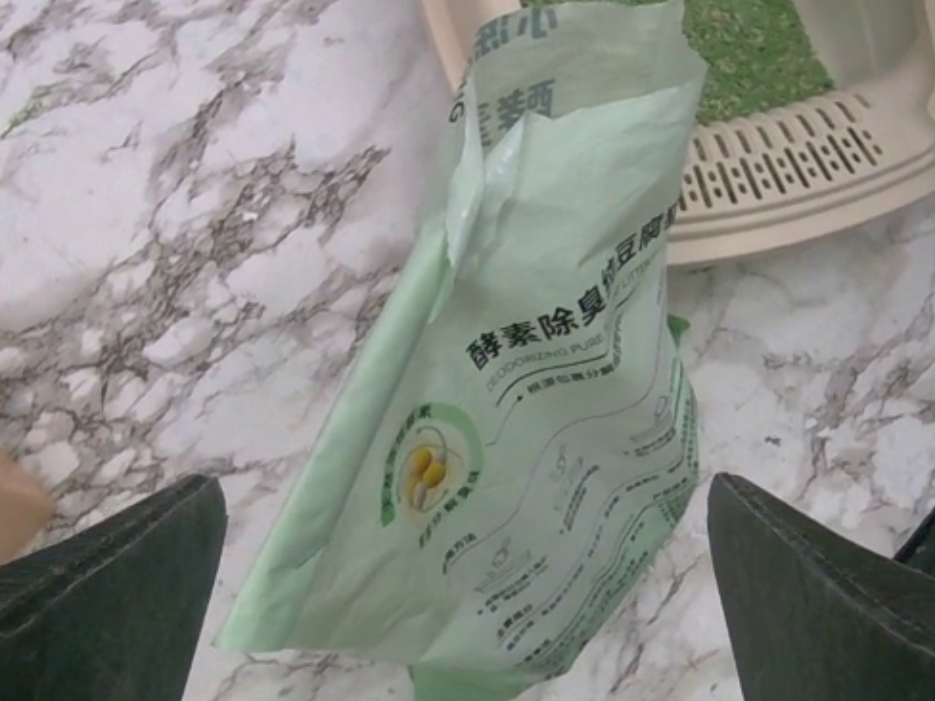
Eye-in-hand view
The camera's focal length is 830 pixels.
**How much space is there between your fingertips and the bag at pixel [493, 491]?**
137 millimeters

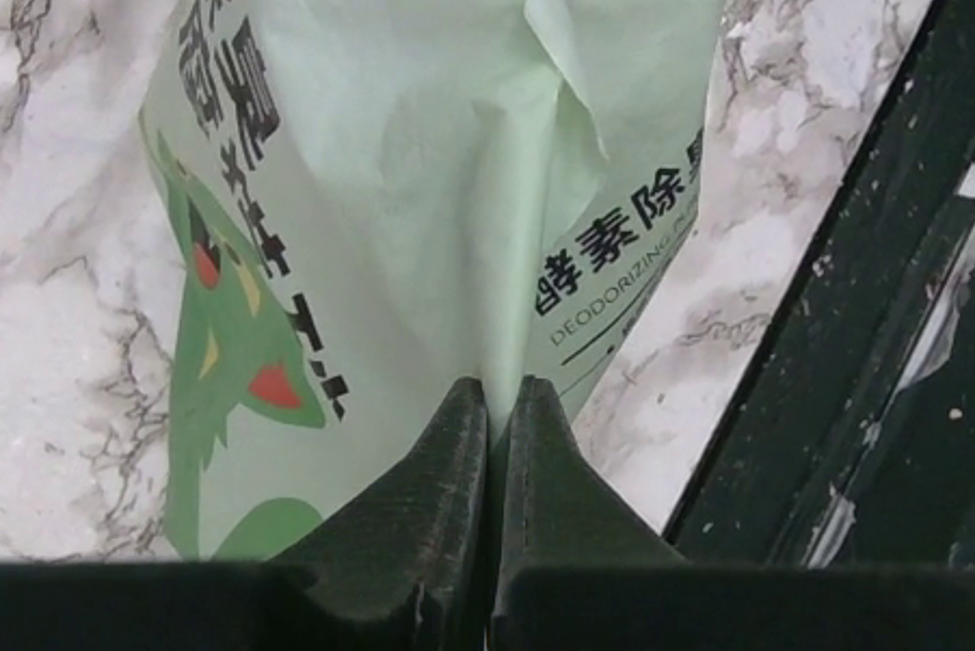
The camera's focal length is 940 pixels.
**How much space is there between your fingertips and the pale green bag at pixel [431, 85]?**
51 millimeters

